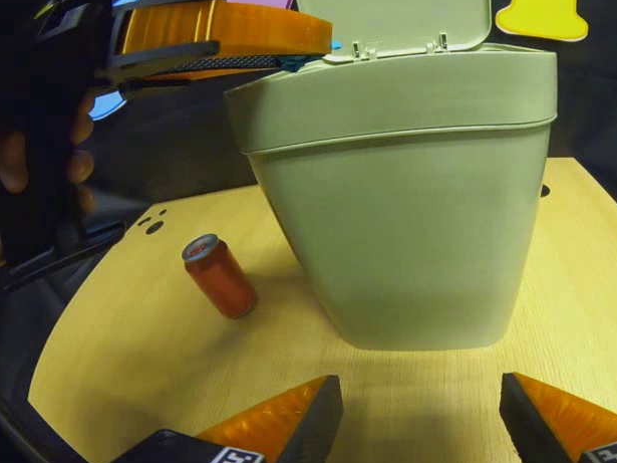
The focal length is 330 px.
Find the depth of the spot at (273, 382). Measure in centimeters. 31.4
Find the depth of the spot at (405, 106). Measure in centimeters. 13.4
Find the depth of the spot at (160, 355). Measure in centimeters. 40.5
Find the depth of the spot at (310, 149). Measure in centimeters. 16.6
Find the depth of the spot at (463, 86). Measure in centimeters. 11.9
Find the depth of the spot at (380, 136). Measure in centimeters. 14.7
